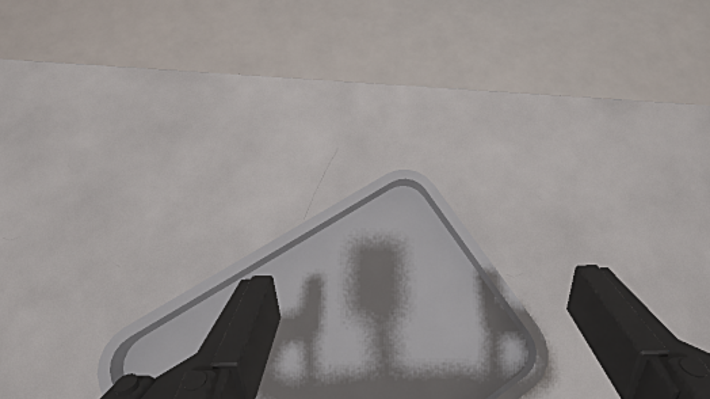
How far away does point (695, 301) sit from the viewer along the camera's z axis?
0.24 m

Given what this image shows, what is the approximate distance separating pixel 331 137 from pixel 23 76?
241 mm

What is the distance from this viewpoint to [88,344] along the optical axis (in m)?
0.25

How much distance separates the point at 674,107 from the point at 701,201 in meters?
0.07

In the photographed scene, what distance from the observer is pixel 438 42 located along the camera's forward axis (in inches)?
44.53

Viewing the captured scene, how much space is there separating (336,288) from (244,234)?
7.2 cm

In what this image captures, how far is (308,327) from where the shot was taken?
24.2cm

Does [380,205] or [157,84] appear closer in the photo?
[380,205]

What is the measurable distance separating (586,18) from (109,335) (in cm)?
136.7

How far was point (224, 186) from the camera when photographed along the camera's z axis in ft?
0.92

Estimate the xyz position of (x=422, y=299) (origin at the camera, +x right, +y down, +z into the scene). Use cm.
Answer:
(4.2, 6.1, 24.4)

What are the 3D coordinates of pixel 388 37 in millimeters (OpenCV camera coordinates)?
(97, -468, 1144)

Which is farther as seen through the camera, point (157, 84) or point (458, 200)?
point (157, 84)

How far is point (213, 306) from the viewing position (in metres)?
0.25

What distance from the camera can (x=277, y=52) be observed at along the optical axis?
44.96 inches

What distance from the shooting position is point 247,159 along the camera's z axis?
285mm

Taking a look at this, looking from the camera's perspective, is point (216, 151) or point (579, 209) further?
point (216, 151)
